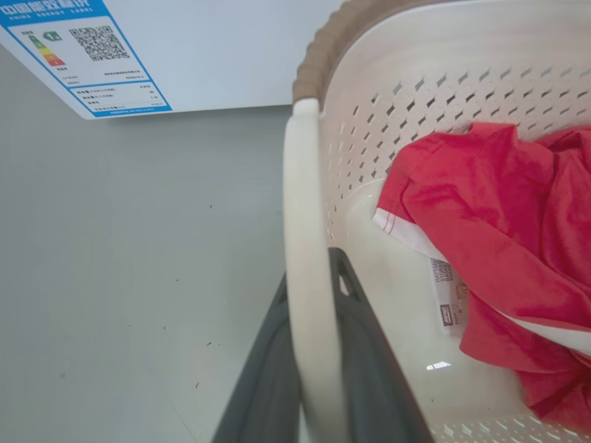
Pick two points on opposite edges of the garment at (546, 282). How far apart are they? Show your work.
Real span ≈ 19.7 cm
Endpoints: (546, 136), (546, 419)
Span in the image = 419 - 136 = 283 px
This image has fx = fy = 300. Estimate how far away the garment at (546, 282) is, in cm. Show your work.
Distance = focal length × real span / span in the image = 300 × 19.7 / 283 = 20.9 cm
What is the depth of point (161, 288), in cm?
24.2
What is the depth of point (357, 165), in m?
0.221
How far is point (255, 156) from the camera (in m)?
0.269
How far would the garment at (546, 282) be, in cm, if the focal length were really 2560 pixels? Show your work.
Distance = focal length × real span / span in the image = 2560 × 19.7 / 283 = 178.2 cm
